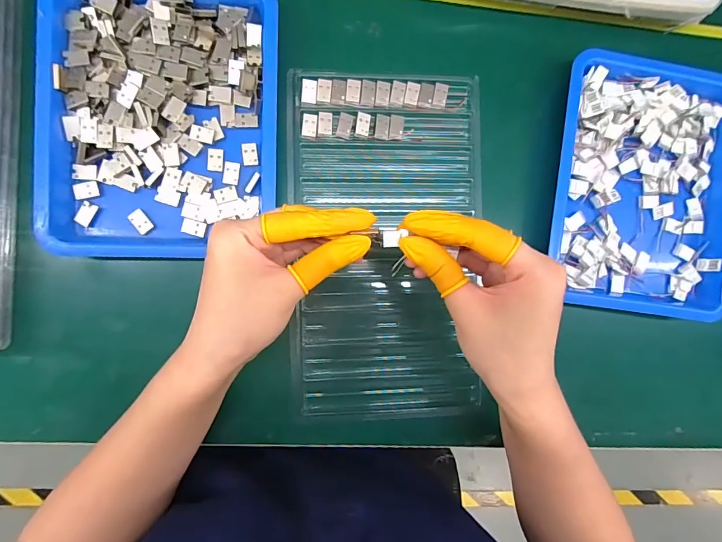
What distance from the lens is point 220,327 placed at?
22.7 centimetres

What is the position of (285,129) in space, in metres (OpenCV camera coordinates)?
(-0.064, -0.120, 0.337)

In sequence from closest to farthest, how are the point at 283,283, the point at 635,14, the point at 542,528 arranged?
the point at 283,283
the point at 542,528
the point at 635,14

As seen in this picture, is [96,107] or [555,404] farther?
[96,107]

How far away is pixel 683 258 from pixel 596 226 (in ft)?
0.299

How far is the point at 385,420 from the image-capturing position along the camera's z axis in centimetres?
34.8

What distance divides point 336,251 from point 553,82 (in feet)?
0.910

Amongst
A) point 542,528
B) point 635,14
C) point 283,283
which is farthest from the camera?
point 635,14

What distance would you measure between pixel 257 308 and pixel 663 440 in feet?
1.290

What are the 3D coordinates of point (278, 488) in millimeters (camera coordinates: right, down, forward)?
(-54, 144, 263)

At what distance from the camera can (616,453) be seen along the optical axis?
5.654 feet

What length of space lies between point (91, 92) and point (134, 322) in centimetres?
18.2

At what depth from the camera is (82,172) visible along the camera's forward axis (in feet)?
1.042

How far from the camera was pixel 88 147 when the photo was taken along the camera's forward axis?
0.310 meters

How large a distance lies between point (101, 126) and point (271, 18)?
15.5 centimetres

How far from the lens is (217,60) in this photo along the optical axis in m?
0.316

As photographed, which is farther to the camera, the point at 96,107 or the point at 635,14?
the point at 635,14

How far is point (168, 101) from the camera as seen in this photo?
1.024 feet

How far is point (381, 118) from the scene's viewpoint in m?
0.335

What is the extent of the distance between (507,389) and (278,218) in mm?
161

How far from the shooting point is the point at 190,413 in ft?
0.789

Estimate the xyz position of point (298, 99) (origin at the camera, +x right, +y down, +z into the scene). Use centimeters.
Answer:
(-5.2, -14.2, 33.0)
